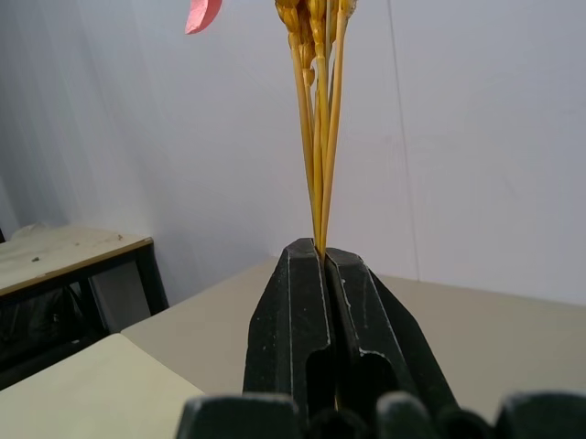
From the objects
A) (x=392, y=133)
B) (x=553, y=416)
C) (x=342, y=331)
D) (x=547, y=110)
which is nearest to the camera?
(x=553, y=416)

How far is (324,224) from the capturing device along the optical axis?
0.085 m

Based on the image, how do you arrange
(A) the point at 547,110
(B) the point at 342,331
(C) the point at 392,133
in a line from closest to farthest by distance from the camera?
(B) the point at 342,331 → (A) the point at 547,110 → (C) the point at 392,133

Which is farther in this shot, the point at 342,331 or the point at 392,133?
the point at 392,133

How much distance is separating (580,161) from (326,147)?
46.2cm

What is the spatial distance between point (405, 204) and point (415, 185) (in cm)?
3.6

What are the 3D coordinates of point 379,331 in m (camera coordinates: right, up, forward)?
(0.016, -0.019, 0.062)

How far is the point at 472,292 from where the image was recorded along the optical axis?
52.9 centimetres

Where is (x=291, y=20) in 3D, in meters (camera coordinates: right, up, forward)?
(0.001, 0.051, 0.092)

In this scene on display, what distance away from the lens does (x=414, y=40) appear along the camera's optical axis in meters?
0.488

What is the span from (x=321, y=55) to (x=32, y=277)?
3.526 ft

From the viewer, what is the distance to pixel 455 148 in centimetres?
49.6

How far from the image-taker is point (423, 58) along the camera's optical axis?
1.602 feet

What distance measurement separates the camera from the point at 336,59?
9.4 cm

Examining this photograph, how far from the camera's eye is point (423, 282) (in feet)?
1.921

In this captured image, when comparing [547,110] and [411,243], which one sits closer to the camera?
[547,110]

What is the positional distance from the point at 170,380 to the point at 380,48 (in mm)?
538

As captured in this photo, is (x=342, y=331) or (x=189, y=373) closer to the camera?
(x=342, y=331)

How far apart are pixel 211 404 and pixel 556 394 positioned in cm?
4.4

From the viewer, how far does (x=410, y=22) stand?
48.5 centimetres

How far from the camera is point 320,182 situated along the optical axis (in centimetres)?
8.6

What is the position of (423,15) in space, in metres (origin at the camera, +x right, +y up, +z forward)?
(0.178, 0.270, 0.473)

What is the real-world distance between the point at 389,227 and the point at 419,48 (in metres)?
0.270
